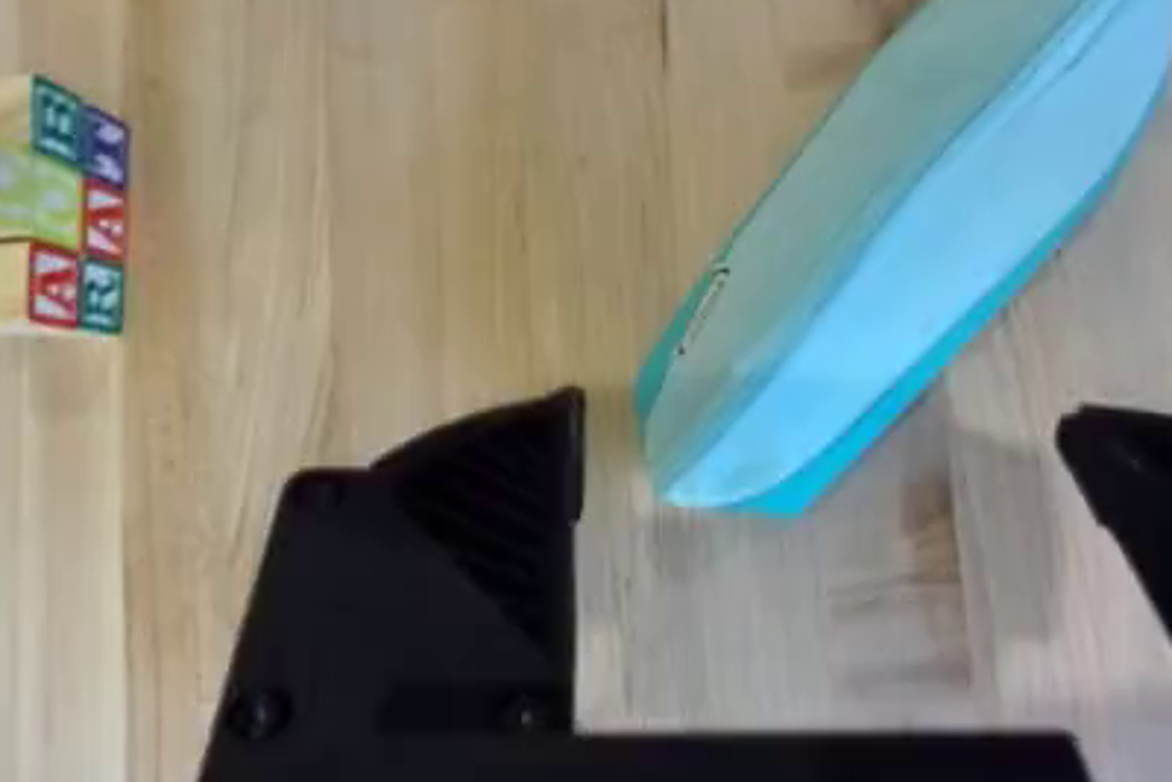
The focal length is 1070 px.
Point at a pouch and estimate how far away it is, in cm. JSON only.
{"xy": [921, 200], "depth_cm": 29.1}
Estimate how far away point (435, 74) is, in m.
0.427
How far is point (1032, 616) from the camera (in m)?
0.365
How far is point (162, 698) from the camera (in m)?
0.418
